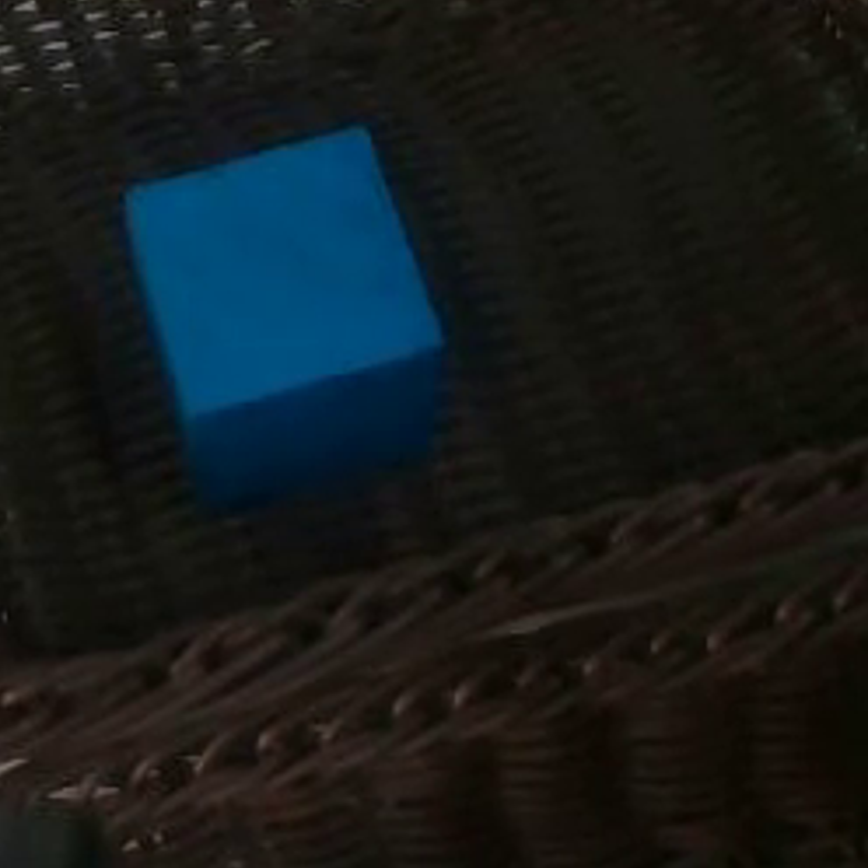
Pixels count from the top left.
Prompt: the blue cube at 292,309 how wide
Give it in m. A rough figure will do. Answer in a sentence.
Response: The breadth of the blue cube at 292,309 is about 0.05 meters.

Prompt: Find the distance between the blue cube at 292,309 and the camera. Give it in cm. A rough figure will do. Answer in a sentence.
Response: The distance from the camera to the blue cube at 292,309 is 40 centimeters.

